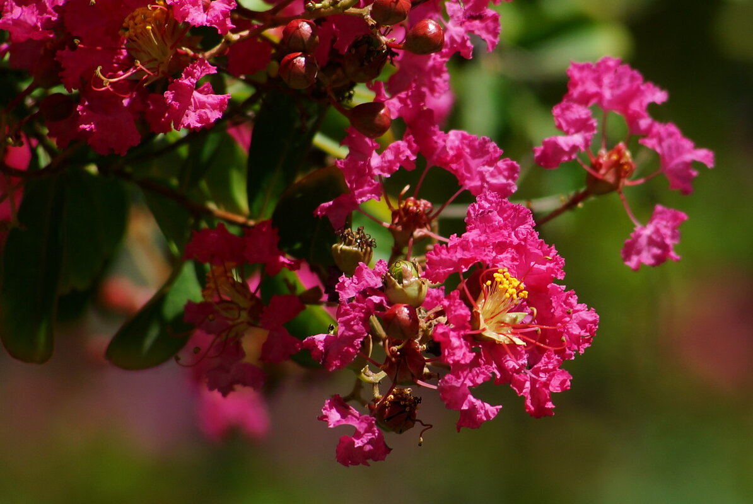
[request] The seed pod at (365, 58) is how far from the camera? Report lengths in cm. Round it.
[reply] 22 cm
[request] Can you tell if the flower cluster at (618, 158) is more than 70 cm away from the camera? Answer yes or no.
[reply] no
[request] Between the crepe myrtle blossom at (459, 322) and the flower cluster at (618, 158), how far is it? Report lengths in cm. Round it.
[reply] 7 cm
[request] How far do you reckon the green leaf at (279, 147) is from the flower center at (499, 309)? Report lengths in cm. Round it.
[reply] 6 cm
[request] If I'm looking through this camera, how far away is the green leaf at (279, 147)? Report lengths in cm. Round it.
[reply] 26 cm
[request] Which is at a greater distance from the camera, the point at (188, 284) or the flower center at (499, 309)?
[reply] the point at (188, 284)
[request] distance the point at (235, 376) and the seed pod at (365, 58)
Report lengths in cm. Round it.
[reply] 6 cm
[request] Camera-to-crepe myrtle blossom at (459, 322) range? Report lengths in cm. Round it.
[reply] 21 cm
